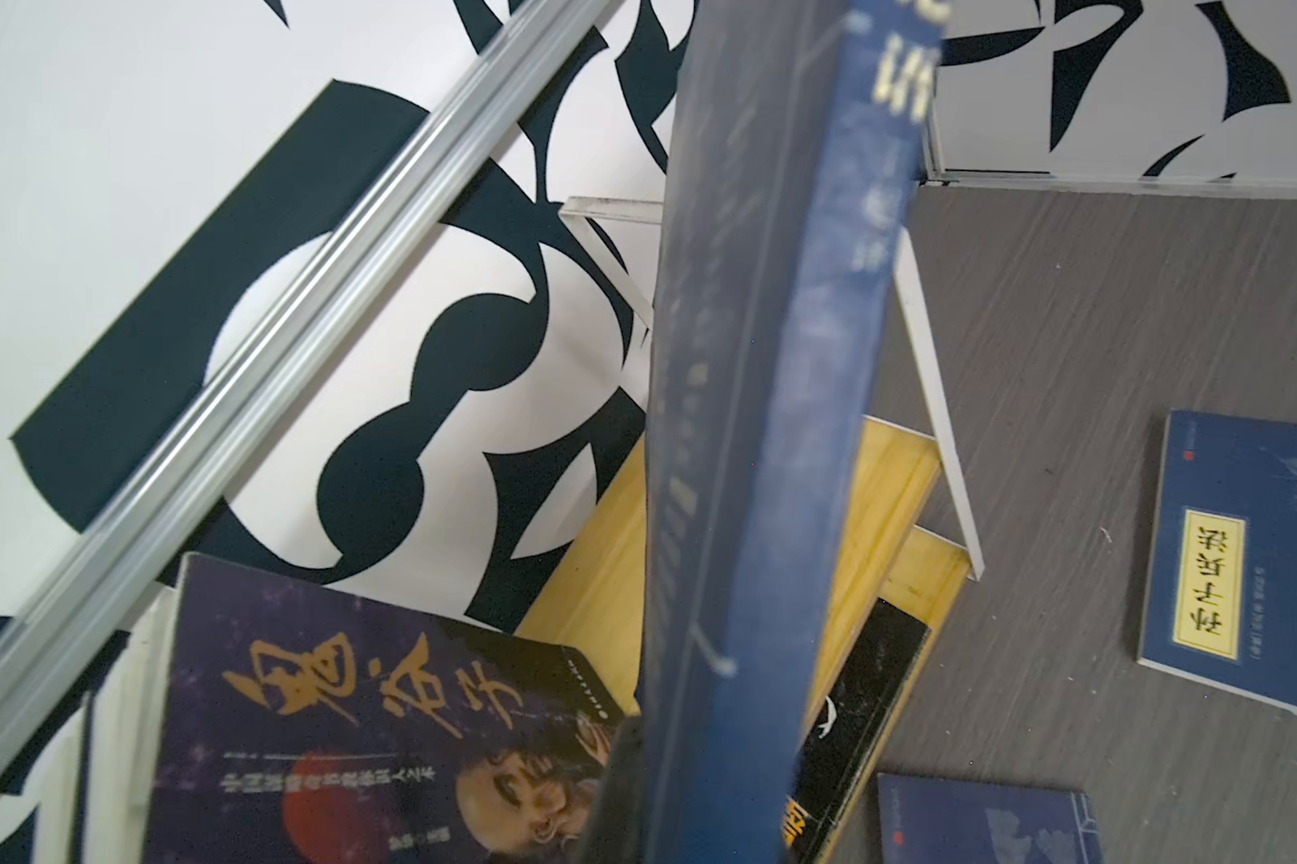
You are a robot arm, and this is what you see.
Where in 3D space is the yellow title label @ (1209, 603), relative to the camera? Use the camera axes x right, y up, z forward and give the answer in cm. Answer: 35.4, -10.3, 36.1
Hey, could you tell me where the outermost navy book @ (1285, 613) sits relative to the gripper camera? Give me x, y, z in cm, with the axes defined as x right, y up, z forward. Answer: 38.4, -10.4, 34.2
